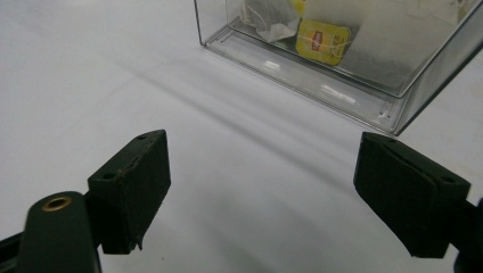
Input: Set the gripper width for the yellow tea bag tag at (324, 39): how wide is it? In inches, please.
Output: 1.2
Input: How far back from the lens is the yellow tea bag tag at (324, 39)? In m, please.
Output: 0.162
